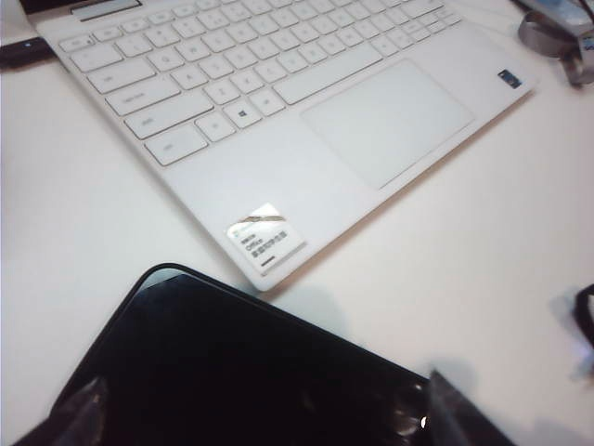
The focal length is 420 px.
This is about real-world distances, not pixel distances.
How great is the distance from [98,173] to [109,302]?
6.9 cm

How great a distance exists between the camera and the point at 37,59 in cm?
23.8

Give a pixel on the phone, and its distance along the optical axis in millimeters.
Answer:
[251,373], 174 millimeters

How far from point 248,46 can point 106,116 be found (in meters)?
0.102

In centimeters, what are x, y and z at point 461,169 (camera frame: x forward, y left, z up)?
(27.9, -10.3, 3.6)

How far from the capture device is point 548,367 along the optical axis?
221 mm

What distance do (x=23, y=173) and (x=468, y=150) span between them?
0.263 meters

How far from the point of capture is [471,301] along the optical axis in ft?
0.751

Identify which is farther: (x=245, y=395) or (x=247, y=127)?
(x=247, y=127)

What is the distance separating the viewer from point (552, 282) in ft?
0.818

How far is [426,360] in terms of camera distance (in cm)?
20.6

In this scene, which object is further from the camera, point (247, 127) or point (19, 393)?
point (247, 127)

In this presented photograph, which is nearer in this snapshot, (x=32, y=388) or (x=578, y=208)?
(x=32, y=388)

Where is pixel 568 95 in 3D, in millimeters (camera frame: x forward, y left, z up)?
(356, -222, 108)

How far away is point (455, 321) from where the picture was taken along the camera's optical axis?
0.723 ft

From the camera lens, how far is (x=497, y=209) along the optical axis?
0.269 m

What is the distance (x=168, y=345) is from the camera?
0.562 feet

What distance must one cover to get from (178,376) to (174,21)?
0.218 metres
